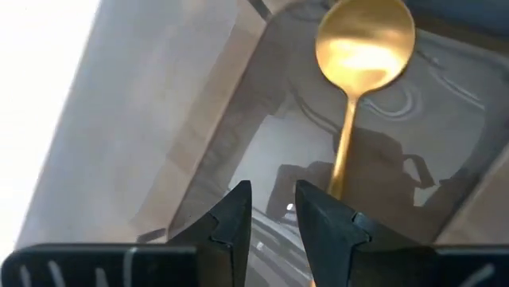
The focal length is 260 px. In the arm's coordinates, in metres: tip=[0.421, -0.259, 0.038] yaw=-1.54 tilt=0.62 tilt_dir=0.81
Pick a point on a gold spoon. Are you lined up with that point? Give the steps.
Gold spoon: at (362, 60)
Where the gripper would land if lowered vertically: (298, 183)
Gap right in the picture ≈ 0.034 m
Gap up in the picture ≈ 0.057 m
Picture right, in the arm's axes = (cos(yaw), sin(yaw)) = (cos(-1.54), sin(-1.54)) = (0.031, -1.000)
Picture up, in the arm's axes = (-sin(yaw), cos(yaw)) = (1.000, 0.031)
Move = gap right × picture right + gap up × picture up = 0.034 × (0.031, -1.000) + 0.057 × (1.000, 0.031) = (0.058, -0.032) m
New position = tip + move = (0.421, -0.259) + (0.058, -0.032) = (0.479, -0.291) m
Length of the move = √(0.058² + (-0.032)²) = 0.066 m
Lined up (within 0.02 m)? 0.066 ≥ 0.02, so no
